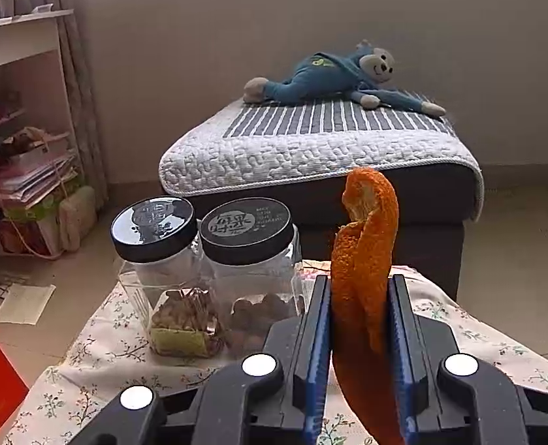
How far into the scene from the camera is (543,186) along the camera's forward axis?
3.944 ft

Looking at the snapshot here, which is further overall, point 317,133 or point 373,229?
point 317,133

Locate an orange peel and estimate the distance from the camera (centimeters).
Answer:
[366,281], 10.4 centimeters

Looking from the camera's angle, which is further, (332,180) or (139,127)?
(139,127)

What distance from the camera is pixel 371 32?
1078 millimetres

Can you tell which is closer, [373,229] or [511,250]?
[373,229]

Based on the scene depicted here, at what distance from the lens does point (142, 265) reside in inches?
14.80

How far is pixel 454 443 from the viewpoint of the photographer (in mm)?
62

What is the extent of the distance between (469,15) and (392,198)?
3.952 feet

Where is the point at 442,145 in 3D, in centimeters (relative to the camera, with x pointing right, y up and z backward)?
(27.4, 12.5, -61.0)

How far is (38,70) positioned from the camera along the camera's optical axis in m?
1.14

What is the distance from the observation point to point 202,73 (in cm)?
121.5

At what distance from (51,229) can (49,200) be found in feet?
0.30

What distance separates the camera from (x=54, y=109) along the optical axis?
1.21 meters

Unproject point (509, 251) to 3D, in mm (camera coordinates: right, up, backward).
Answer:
(617, -87, -936)

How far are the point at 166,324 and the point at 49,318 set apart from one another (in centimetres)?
72.6

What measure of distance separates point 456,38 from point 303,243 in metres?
0.83

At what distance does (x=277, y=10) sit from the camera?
1.09 meters
